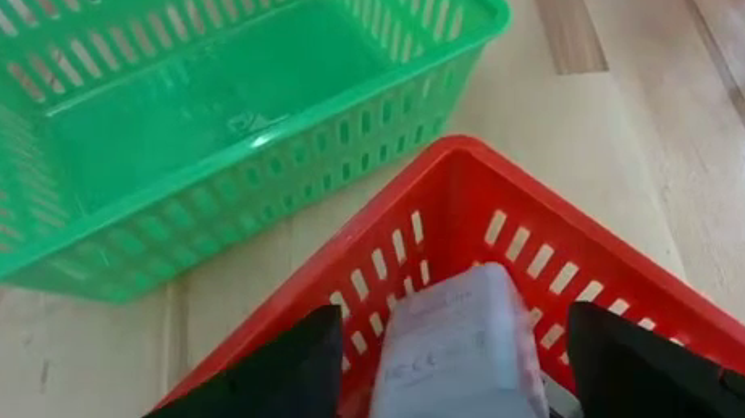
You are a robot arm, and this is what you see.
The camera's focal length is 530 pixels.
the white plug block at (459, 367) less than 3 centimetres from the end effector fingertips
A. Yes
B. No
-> A
